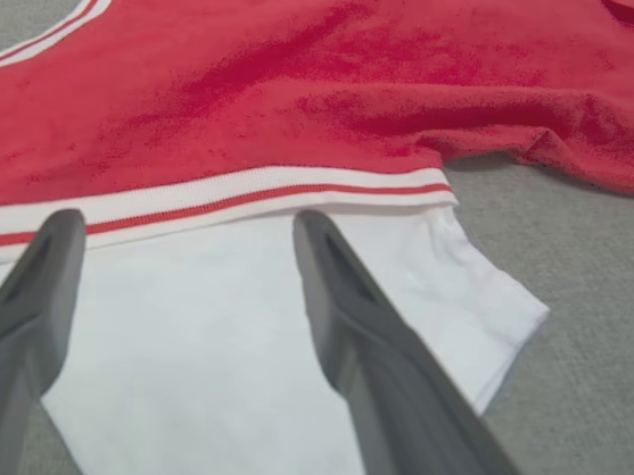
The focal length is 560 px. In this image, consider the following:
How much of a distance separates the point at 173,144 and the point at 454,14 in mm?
153

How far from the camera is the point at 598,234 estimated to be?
0.756ft

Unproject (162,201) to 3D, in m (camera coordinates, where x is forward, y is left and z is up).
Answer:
(0.175, 0.050, 0.011)

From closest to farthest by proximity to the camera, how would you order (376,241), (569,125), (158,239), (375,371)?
(375,371) < (158,239) < (376,241) < (569,125)

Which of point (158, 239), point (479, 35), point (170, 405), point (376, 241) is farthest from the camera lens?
point (479, 35)

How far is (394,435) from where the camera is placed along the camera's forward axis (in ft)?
0.23

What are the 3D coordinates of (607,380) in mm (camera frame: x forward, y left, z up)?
(189, -86, -43)

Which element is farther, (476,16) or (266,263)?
(476,16)

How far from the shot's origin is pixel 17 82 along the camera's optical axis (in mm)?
175

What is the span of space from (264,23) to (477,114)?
0.292 ft

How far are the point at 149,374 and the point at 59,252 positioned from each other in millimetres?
67

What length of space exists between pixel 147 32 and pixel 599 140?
0.19m

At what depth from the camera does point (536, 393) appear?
179mm

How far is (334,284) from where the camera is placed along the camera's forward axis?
0.290 ft

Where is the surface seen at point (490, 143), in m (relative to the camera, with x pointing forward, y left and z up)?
(0.227, -0.065, 0.036)

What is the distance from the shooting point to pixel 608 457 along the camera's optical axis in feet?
0.57

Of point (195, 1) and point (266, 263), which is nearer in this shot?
point (266, 263)

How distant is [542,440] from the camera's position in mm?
171

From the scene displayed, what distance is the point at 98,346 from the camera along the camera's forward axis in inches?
5.66

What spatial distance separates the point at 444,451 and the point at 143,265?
11.6 centimetres

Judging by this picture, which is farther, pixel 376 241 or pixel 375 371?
pixel 376 241

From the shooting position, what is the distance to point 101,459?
0.428ft

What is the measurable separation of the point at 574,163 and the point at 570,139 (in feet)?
0.04
